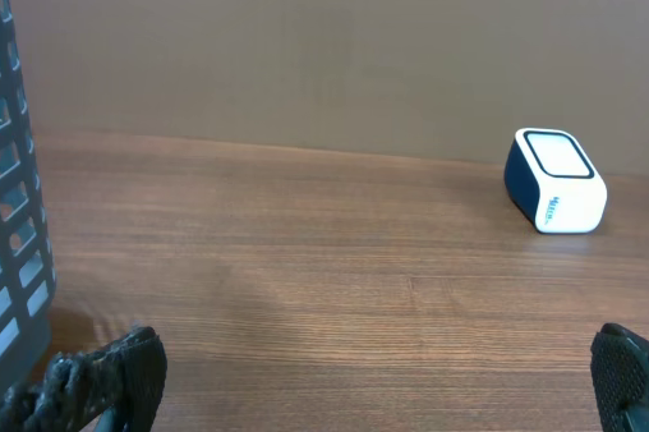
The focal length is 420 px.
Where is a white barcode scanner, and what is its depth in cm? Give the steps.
Location: (556, 188)
Endpoints: (505, 180), (602, 180)
Apparent span = 602 - 505 = 97 px
Physical span: about 11.6 cm
Depth = focal length * physical span / apparent span = 420 * 11.6 / 97 = 50.2 cm
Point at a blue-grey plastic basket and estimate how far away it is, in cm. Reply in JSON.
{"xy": [12, 253], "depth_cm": 21.9}
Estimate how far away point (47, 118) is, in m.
0.57
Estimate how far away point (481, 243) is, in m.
0.45
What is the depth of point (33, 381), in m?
0.25
